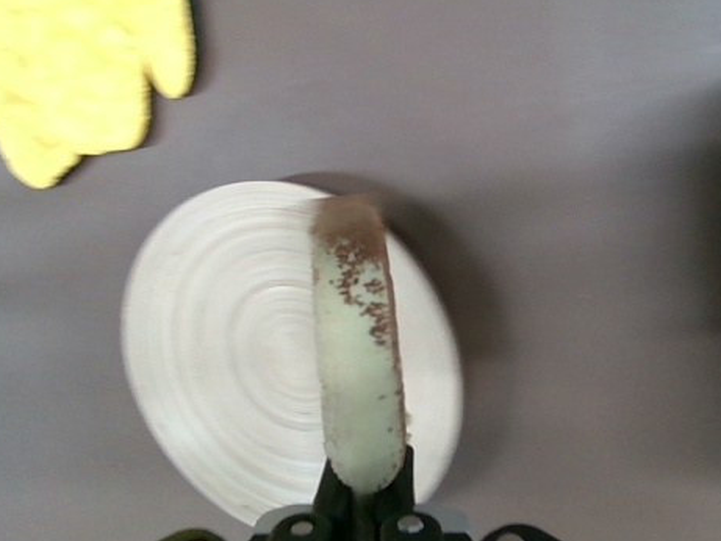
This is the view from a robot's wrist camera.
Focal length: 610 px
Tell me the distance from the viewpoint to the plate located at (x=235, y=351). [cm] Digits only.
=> 53.1
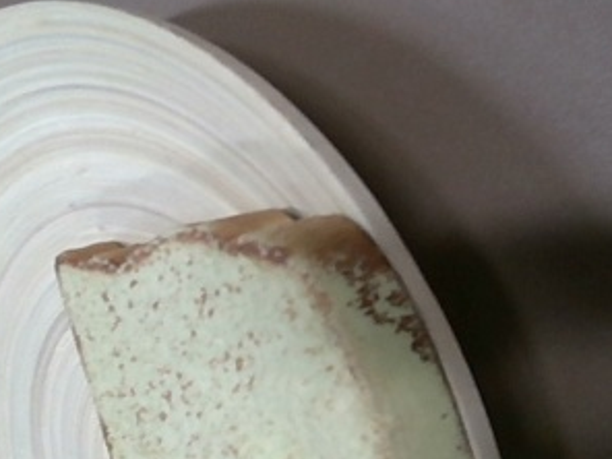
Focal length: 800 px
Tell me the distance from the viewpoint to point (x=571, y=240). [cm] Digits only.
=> 18.4
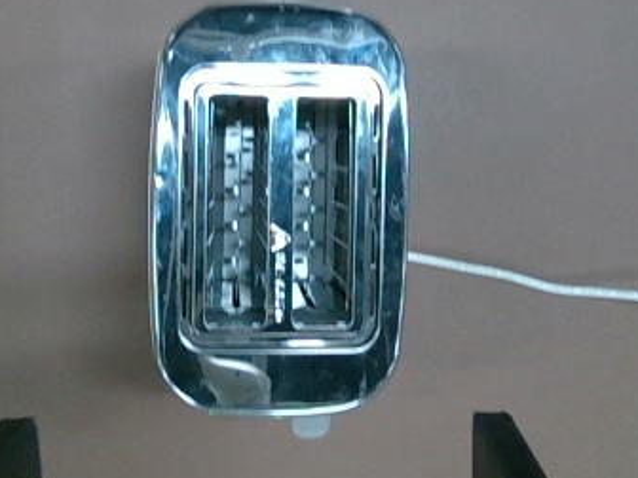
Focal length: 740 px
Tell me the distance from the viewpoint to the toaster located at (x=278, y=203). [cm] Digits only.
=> 43.6
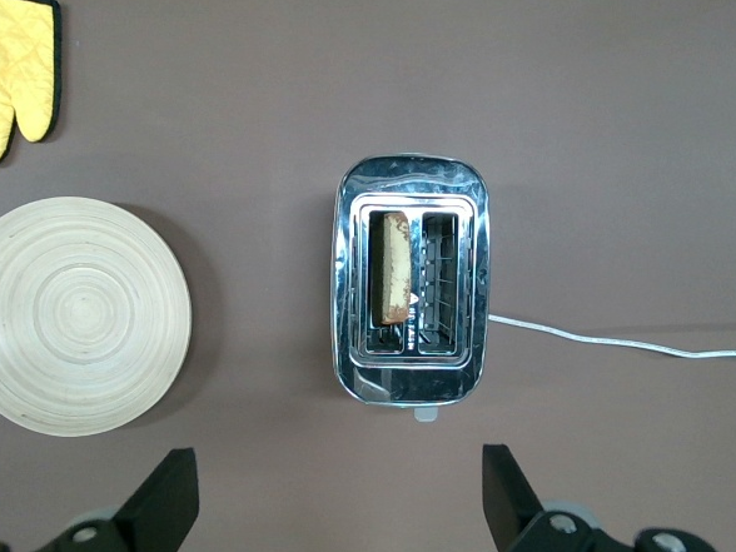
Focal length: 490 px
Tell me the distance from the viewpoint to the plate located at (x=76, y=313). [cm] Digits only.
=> 63.3
